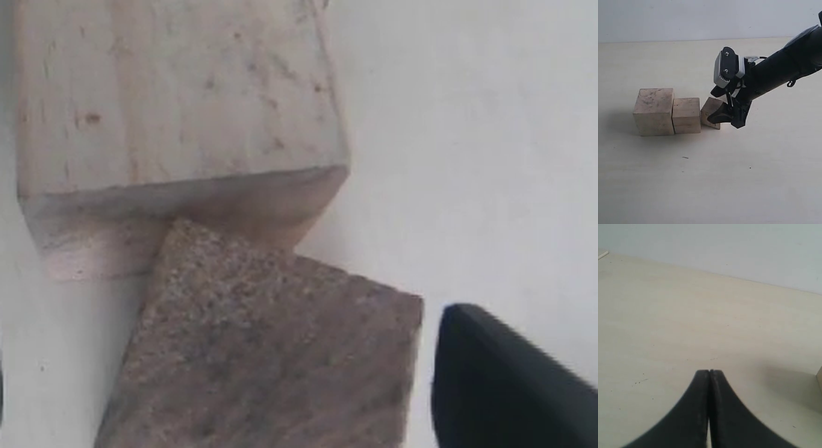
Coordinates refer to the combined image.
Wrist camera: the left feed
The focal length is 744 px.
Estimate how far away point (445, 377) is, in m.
0.115
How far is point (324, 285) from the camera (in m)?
0.130
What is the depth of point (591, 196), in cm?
20.1
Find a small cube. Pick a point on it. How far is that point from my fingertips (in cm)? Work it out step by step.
Where the fingertips would meet: at (212, 346), depth: about 12.0 cm
Small cube: at (256, 398), depth: about 12.1 cm
Ahead = object depth - fingertip depth = 12.1 - 12.0 = 0.1 cm
Right of the fingertips: about 0.7 cm
Down from the fingertips: about 0.9 cm
Straight-line distance = sqrt(ahead^2 + right^2 + down^2) = sqrt(0.1^2 + 0.7^2 + 0.9^2) = 1.1 cm
